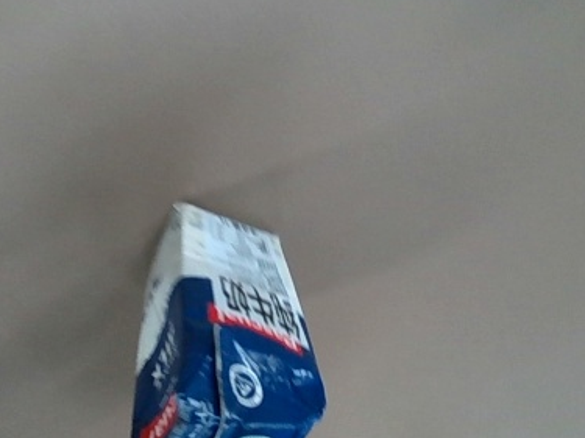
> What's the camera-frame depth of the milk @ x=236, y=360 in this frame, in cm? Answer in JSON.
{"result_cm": 24.7}
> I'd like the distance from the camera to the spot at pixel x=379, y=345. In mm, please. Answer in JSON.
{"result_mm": 470}
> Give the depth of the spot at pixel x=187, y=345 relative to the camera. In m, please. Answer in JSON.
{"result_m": 0.249}
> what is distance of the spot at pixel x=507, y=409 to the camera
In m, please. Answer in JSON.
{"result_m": 0.516}
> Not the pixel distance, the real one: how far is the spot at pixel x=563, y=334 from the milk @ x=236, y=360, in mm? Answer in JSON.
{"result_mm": 345}
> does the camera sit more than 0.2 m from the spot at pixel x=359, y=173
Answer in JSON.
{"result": true}
